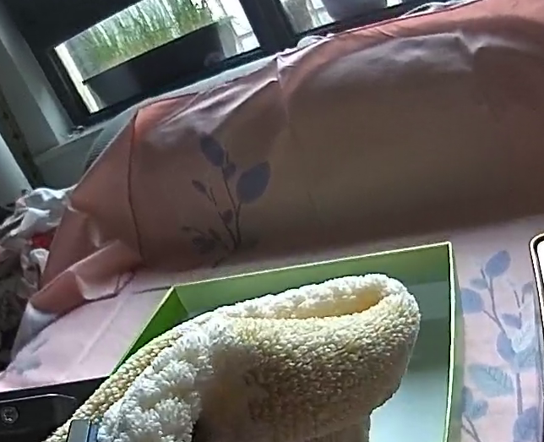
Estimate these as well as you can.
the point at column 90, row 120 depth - 149.1 cm
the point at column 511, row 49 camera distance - 54.8 cm
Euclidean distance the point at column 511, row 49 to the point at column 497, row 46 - 1.8 cm
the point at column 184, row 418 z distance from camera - 9.8 cm
